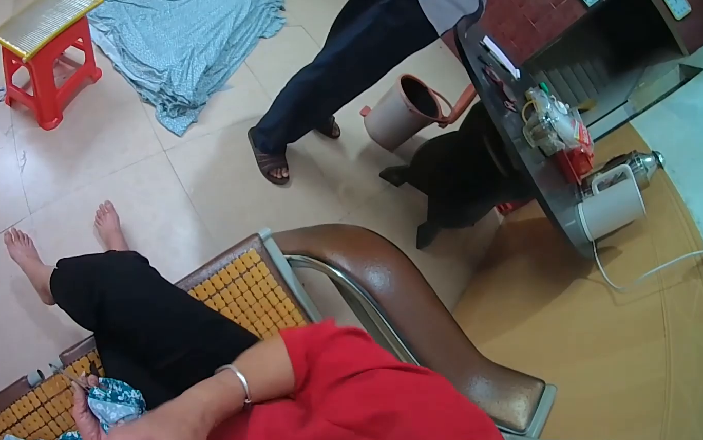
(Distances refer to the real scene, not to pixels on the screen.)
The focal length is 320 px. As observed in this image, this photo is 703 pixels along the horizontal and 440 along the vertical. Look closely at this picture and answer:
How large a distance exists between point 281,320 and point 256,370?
1.157ft

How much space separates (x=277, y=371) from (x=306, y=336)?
2.28 inches

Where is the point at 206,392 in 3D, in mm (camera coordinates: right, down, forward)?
(-114, 142, 208)

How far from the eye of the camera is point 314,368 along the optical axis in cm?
29.8

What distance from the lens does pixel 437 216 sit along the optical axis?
4.852 ft

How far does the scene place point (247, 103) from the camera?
117.3 cm

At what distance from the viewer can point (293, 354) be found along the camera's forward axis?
1.012 ft

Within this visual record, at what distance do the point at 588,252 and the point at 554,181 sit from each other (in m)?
0.289

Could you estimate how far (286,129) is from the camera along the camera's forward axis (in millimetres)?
1016

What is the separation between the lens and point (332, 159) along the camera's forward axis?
132.6cm

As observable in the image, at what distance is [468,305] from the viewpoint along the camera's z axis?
1477 millimetres

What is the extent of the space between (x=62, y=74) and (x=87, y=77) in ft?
0.515

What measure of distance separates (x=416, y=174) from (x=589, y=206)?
0.763m

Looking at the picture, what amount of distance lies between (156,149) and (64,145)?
352mm

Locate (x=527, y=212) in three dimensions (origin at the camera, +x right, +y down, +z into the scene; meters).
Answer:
(1.278, -0.040, 2.027)

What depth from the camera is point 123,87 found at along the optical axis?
2.868 ft

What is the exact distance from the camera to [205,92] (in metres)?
1.040

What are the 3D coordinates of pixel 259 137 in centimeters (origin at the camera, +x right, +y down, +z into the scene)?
(-33.2, -29.7, 107.9)
